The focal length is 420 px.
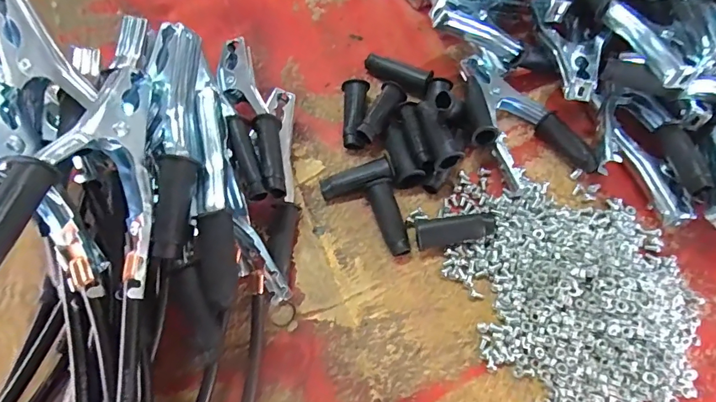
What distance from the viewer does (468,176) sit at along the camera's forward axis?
36.4 centimetres

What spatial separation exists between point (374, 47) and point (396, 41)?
2.4cm

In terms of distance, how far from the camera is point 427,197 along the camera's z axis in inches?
14.11

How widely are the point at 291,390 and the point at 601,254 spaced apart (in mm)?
248

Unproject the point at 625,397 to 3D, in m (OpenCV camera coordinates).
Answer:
(0.186, 0.137, 0.296)

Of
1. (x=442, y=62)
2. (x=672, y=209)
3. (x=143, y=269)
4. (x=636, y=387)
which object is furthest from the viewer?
(x=442, y=62)

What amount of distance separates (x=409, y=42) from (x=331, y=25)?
81 mm

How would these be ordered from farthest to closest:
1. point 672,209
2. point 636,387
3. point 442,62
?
point 442,62, point 672,209, point 636,387

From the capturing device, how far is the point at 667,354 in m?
0.300

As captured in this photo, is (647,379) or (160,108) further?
(647,379)

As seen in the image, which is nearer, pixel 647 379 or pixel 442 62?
pixel 647 379

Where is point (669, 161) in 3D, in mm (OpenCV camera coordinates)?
(251, -32, 343)

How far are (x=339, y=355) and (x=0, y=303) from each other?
0.254 m

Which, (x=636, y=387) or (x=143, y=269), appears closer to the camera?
(x=143, y=269)

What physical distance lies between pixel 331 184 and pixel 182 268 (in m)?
0.136

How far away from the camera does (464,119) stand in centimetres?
35.1

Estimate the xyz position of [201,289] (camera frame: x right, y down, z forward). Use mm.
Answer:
(-93, 52, 251)

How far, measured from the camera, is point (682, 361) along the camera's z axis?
0.994 ft

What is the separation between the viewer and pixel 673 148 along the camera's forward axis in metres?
0.344

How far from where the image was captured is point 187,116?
270mm

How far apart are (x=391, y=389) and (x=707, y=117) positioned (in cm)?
32.6

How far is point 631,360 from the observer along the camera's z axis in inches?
11.77

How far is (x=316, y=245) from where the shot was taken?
339 mm
